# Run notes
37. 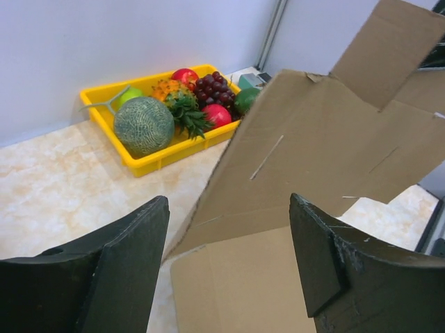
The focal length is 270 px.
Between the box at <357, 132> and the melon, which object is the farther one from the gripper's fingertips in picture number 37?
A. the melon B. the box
A.
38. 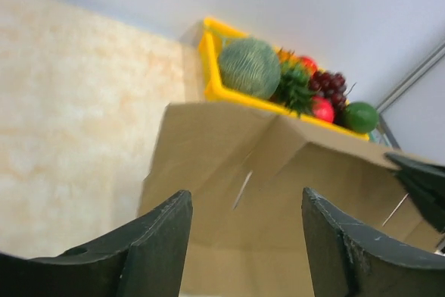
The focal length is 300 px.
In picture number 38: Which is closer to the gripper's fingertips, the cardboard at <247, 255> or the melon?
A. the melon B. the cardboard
B.
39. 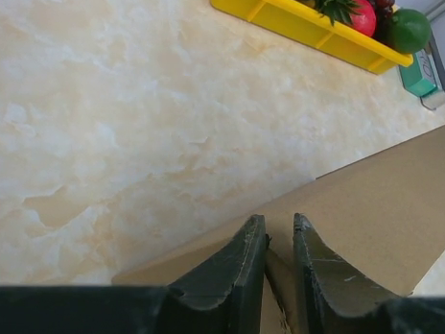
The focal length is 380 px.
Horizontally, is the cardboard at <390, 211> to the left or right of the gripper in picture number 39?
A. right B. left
A.
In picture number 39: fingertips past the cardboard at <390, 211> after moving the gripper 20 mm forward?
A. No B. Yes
A.
